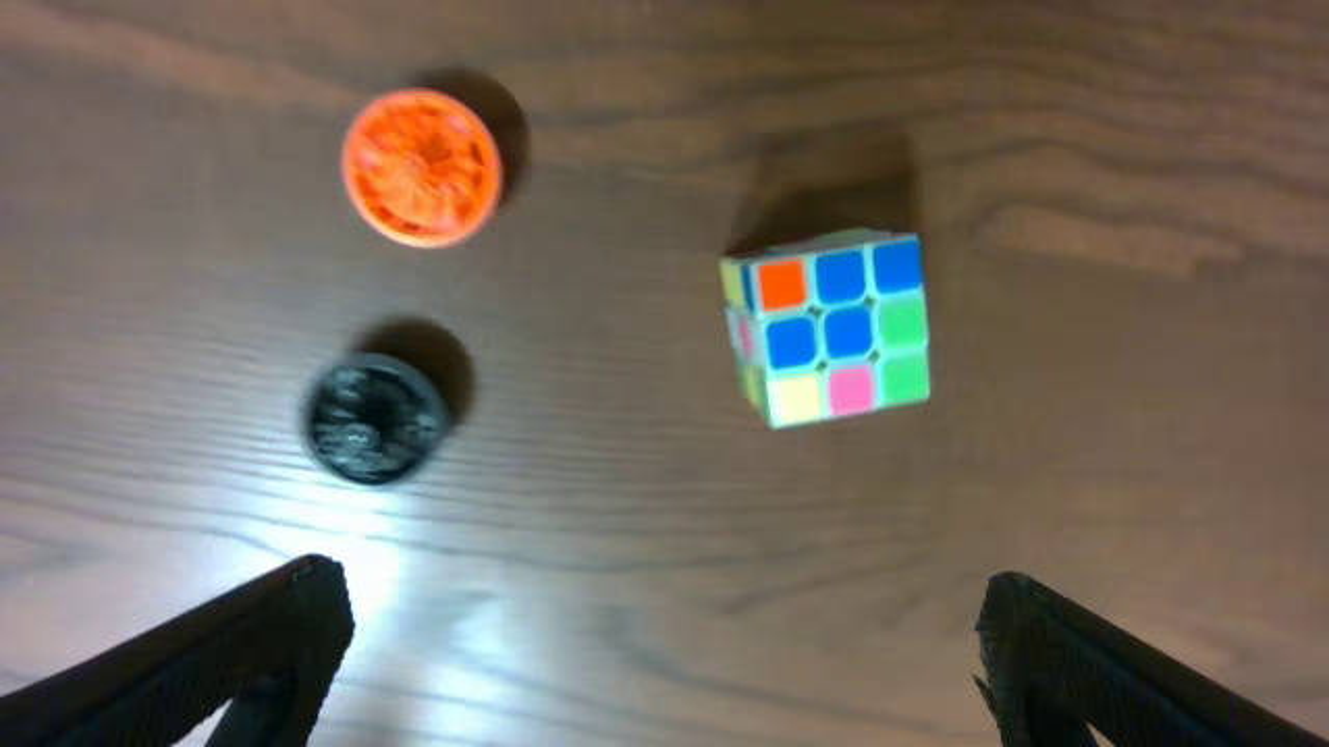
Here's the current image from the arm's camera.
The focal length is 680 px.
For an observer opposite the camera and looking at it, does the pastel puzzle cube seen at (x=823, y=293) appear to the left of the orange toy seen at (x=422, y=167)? yes
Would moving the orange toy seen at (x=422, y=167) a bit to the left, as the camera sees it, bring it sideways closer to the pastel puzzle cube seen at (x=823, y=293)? no
